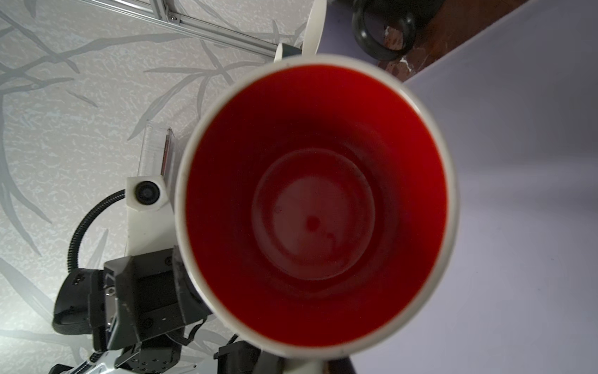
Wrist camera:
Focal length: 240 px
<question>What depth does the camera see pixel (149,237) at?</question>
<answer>23.6 centimetres.</answer>
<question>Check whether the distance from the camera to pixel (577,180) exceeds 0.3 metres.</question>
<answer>Nope.</answer>
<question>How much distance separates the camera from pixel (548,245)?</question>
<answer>13.1 centimetres.</answer>
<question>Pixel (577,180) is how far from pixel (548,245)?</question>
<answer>3.5 centimetres.</answer>
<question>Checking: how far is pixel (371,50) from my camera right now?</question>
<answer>23.1 centimetres.</answer>
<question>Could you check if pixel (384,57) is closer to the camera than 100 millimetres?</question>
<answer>Nope.</answer>
